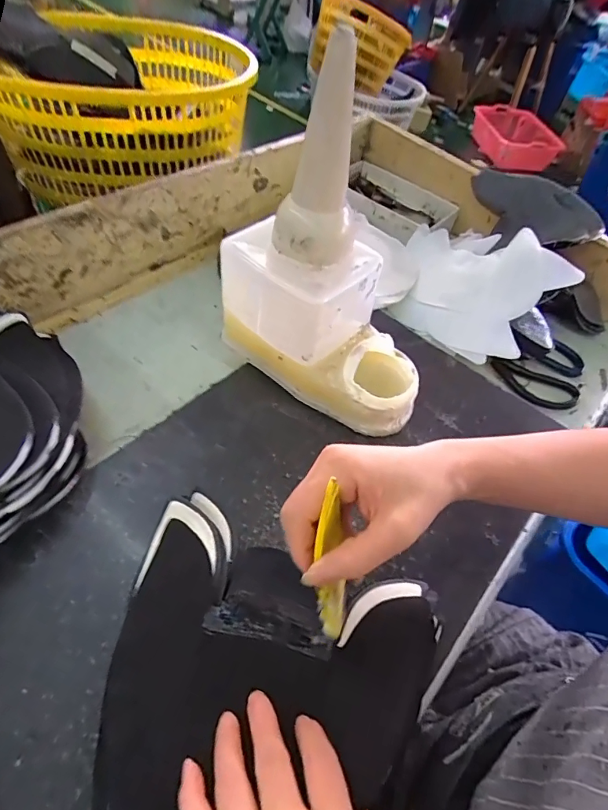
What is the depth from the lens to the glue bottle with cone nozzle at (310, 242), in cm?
37.9
